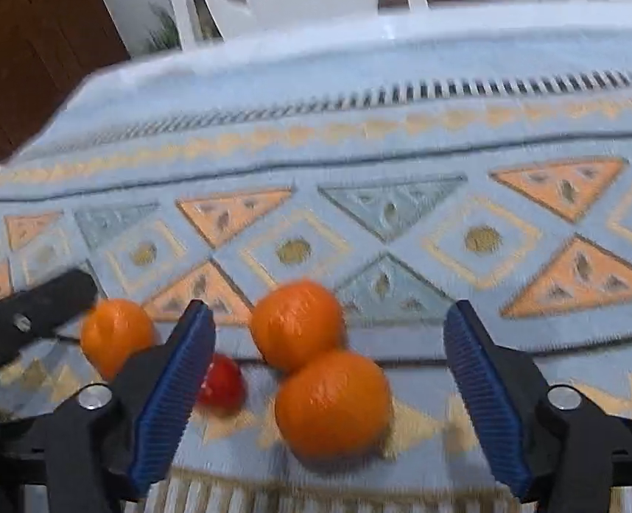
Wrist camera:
What's the camera's distance to the cloth near x=400, y=121?
1) 27 millimetres
2) 60 millimetres
3) 131 millimetres
4) 288 millimetres
Answer:
4
What's the camera's distance to the surface at x=520, y=280?
1) 201 millimetres
2) 75 millimetres
3) 123 millimetres
4) 46 millimetres
Answer:
1
What's the camera's distance to the strawberry near x=222, y=380?
1) 335 millimetres
2) 193 millimetres
3) 64 millimetres
4) 111 millimetres
Answer:
2
What's the camera's distance to the surface at x=166, y=369?
1) 191 millimetres
2) 89 millimetres
3) 41 millimetres
Answer:
2
What's the camera's distance to the surface at x=369, y=9?
1) 355 millimetres
2) 551 millimetres
3) 856 millimetres
Answer:
2
What's the camera's distance to the surface at x=424, y=119?
1) 1086 millimetres
2) 282 millimetres
3) 442 millimetres
4) 693 millimetres
Answer:
2
I need to know: is the surface at x=589, y=394 over 100 millimetres from the camera?
1) Yes
2) No
Answer:
1
